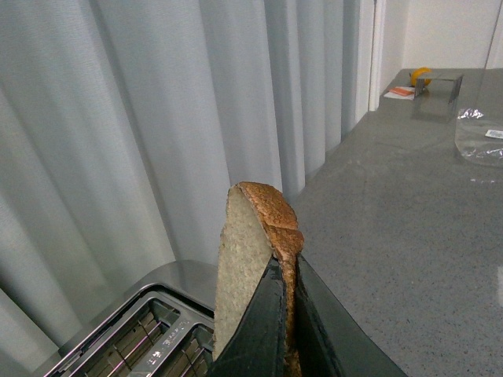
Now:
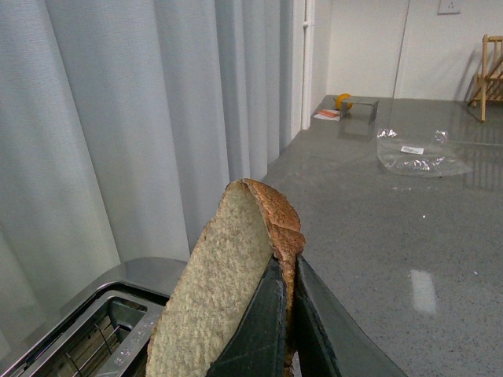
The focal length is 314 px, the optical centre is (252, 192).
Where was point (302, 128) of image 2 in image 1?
[369, 109]
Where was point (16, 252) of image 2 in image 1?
[87, 242]
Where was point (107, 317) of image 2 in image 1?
[150, 313]
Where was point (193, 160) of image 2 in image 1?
[246, 153]
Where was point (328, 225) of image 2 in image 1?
[386, 222]
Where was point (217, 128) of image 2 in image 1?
[270, 120]
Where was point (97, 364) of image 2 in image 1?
[141, 355]
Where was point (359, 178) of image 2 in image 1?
[429, 168]
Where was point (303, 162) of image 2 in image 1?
[367, 149]
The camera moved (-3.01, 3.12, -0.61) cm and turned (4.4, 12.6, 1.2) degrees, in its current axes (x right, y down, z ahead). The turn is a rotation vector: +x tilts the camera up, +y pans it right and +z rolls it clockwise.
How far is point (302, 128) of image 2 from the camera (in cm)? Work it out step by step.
Match in image 1: (369, 109)
Lens distortion: small
Without the rotation = (369, 109) rotated by (-4.4, -12.6, -1.2) degrees = (293, 137)
Shift in x = 293 - 302 = -9 px, too small to triangulate
Depth by eye ≈ 108.5 cm
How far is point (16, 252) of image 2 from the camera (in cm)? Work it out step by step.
Match in image 1: (87, 242)
Lens distortion: small
Without the rotation = (87, 242) rotated by (-4.4, -12.6, -1.2) degrees = (-17, 282)
Shift in x = -17 - 16 = -33 px
Pixels from centre = -17 - 252 = -269 px
Depth = (focal length · move right - pixels from centre · move ahead) / shift = (314 · (-3.01) - (-269) · (-0.61)) / (-33) = (-945.14 - 164.09) / (-33) = -1109.23 / (-33) = 33.6 cm
